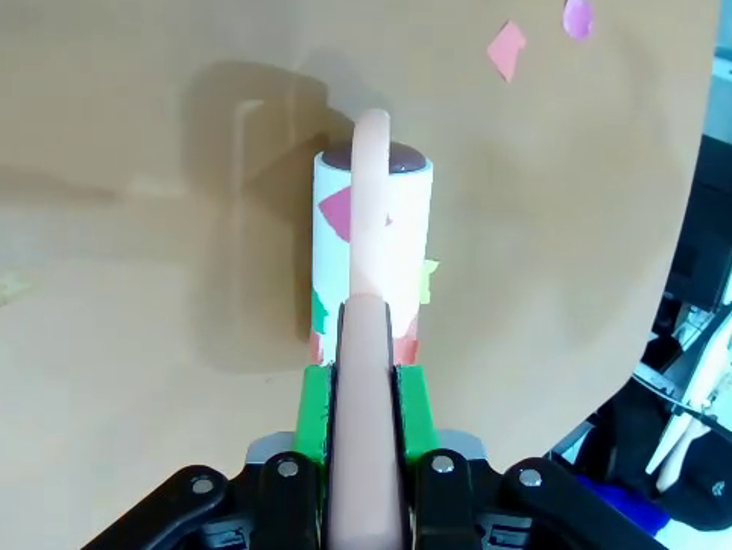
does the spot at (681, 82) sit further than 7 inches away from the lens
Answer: yes
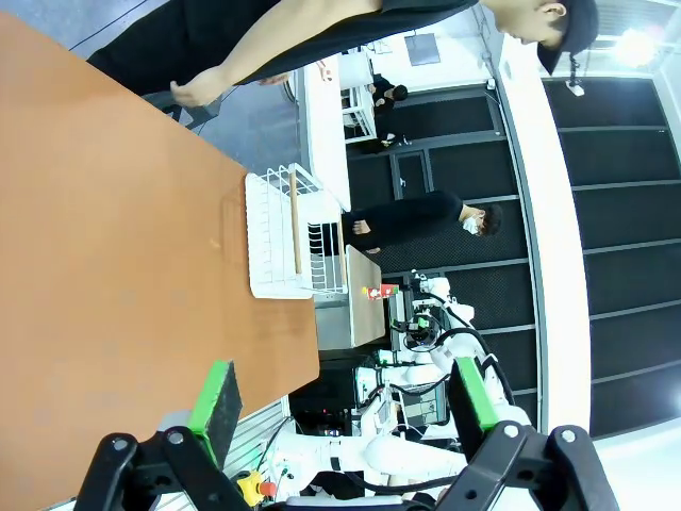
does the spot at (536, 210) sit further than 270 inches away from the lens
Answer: no
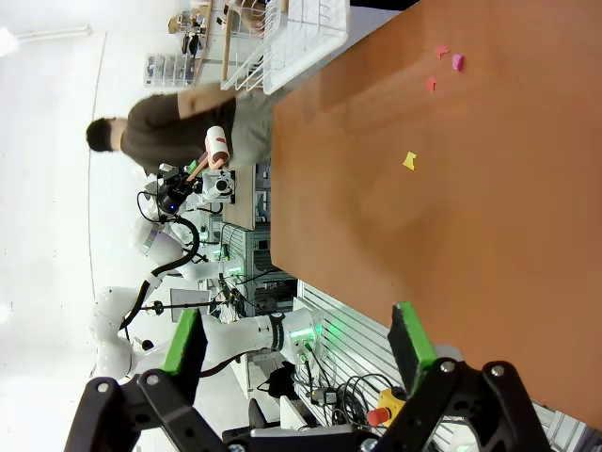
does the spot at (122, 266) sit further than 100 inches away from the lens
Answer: yes
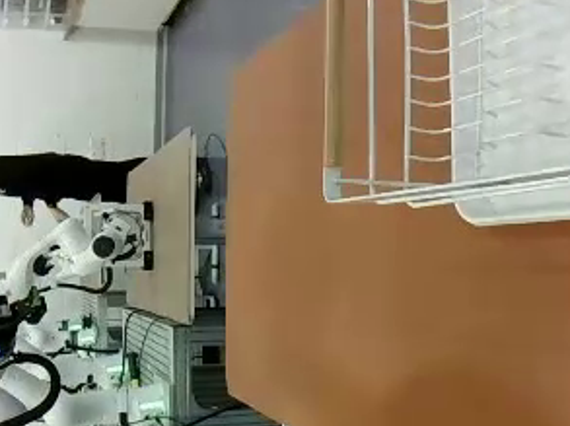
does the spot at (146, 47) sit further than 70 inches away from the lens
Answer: yes
